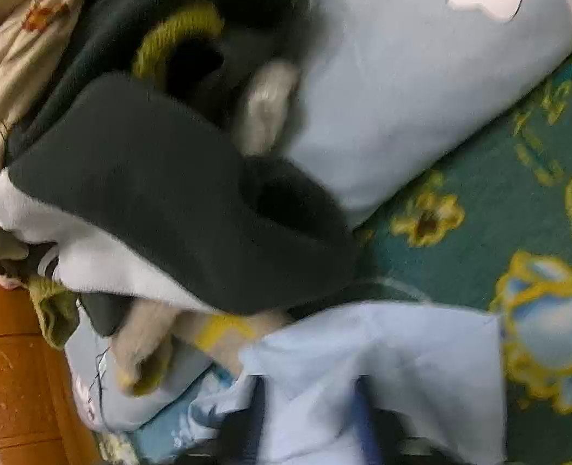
<question>What distance separates the point at (180, 264) from the camera? (in metres) Leave out the unit.</question>
<answer>0.147</answer>
<question>So how far is the point at (519, 360) from the point at (340, 133)? (in metres) Leave out the unit.</question>
<answer>0.156</answer>
<question>The point at (340, 133) is how far from the camera? (in metres) Leave out the unit.</question>
<answer>0.177</answer>
<question>Is the point at (466, 46) less than 0.06m away from where the picture was taken? Write 1 for yes and 0 for no.</question>
<answer>0</answer>
